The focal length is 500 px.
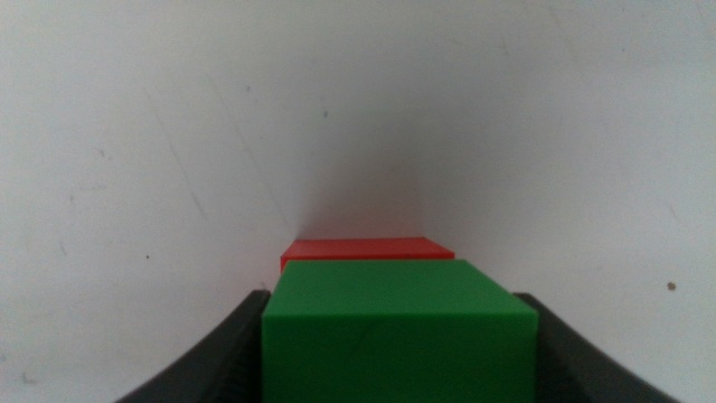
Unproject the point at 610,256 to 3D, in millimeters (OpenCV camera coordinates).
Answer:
(99, 20, 193)

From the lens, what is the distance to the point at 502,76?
19.1cm

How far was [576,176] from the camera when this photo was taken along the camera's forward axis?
0.192 metres

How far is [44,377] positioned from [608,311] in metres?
0.206

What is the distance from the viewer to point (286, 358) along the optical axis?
0.104 m

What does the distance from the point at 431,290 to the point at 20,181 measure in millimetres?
148

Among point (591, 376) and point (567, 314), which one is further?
point (567, 314)

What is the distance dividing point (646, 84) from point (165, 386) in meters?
0.198

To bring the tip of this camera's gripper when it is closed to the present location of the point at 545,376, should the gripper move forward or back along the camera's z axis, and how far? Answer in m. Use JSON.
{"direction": "back", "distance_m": 0.026}

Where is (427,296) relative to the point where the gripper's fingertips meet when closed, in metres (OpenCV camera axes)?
(0.011, -0.010, 0.001)

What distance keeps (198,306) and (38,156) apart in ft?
0.251

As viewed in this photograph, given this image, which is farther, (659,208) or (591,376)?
(659,208)

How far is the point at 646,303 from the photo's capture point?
19.4cm

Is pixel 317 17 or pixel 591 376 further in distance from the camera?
pixel 317 17

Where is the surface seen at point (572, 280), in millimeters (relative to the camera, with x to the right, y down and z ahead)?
(84, 29, 192)

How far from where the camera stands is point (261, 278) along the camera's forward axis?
7.20 inches

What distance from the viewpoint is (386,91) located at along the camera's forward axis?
0.615ft

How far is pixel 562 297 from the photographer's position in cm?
19.1

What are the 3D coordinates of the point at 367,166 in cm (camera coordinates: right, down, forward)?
(0.6, -1.4, 18.6)

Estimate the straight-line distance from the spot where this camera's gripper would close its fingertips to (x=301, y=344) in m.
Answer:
0.023

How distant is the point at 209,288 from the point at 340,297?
3.17 inches

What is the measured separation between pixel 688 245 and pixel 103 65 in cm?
22.8

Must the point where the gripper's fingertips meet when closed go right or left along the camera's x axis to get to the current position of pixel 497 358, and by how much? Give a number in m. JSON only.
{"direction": "right", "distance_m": 0.023}

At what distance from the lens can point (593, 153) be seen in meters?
0.193

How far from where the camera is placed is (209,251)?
0.182 metres
